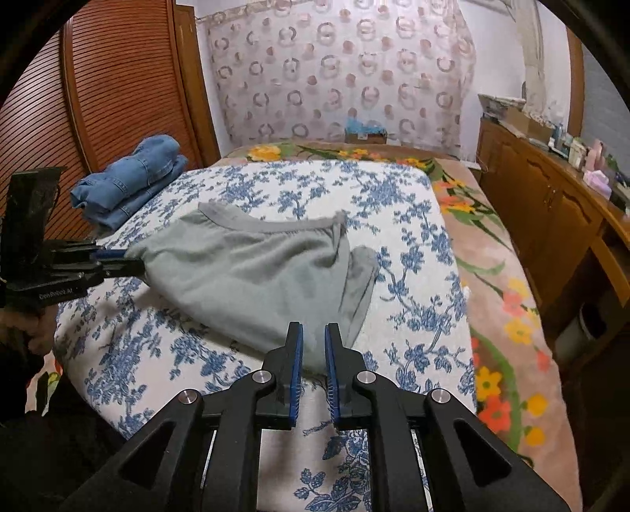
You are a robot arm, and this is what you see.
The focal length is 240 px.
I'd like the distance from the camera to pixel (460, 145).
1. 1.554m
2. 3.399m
1

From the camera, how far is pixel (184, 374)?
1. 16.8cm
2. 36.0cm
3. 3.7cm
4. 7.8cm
1

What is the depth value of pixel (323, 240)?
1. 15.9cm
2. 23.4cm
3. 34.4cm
2

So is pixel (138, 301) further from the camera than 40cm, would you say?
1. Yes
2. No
2

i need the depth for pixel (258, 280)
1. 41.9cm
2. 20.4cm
2

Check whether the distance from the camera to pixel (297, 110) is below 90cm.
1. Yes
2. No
2

